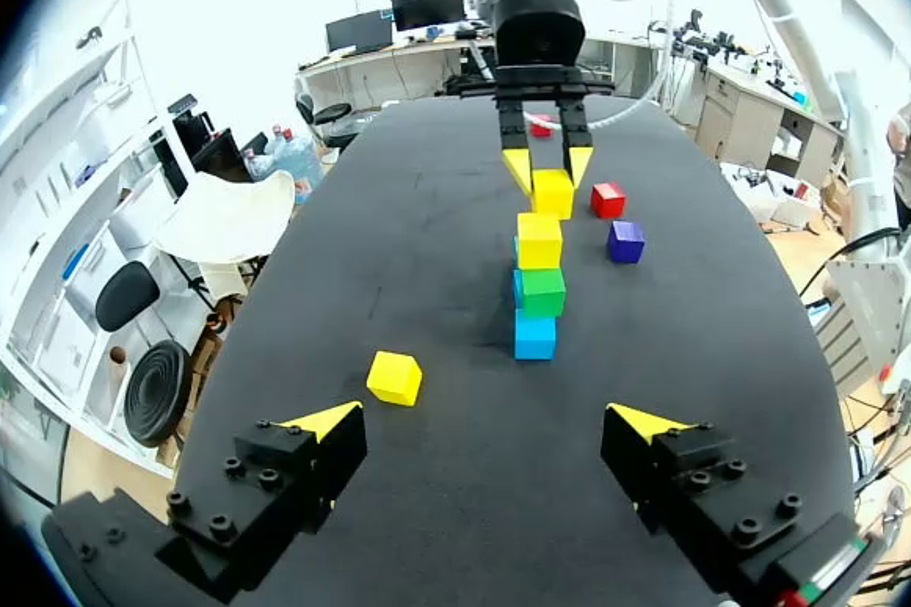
### If the camera had to face away from the red cube at pixel 609,195, which way would it rotate, right or left?
Left

### Suppose the small yellow cube at pixel 552,185 and the red cube at pixel 609,195 were shifted, keeping their distances from the camera, so it looked straight through both. Which would be in front, the small yellow cube at pixel 552,185 or the red cube at pixel 609,195?
The small yellow cube

### In a vertically flipped version of this photo, is the red cube at pixel 609,195 on the left or right?
Right

